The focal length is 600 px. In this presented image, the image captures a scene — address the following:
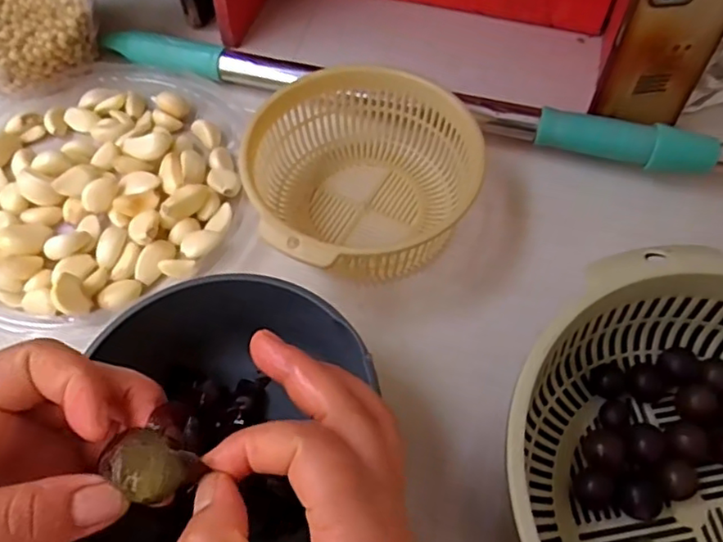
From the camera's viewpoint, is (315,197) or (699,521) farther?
(315,197)

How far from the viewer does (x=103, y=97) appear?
0.47 meters

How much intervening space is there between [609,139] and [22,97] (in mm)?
453

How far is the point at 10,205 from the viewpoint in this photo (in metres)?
0.43

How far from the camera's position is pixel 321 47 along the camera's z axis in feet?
1.73

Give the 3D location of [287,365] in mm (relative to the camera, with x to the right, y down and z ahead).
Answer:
(-29, 38, 239)

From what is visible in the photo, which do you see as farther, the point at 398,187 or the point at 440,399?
the point at 398,187

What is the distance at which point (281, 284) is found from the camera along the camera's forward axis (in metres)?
0.33

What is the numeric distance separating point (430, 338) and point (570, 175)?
0.18 metres

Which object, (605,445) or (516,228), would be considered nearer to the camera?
(605,445)

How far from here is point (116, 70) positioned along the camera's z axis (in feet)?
1.62

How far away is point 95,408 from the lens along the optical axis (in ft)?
0.69

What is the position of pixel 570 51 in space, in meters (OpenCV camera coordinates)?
(0.185, -0.193, 0.522)

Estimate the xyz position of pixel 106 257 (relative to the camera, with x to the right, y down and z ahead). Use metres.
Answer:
(-0.169, -0.009, 0.404)

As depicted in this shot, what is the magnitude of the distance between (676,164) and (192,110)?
0.37m

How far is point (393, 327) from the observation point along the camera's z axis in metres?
0.39

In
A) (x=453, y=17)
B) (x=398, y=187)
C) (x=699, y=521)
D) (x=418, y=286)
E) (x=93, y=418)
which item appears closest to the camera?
(x=93, y=418)

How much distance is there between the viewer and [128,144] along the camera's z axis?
1.447 ft

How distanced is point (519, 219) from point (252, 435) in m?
0.28

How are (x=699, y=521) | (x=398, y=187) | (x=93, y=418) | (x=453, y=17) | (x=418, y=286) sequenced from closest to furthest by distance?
(x=93, y=418), (x=699, y=521), (x=418, y=286), (x=398, y=187), (x=453, y=17)

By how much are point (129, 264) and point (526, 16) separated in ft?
1.33

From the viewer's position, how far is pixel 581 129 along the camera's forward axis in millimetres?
436

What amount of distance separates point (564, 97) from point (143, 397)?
16.25 inches
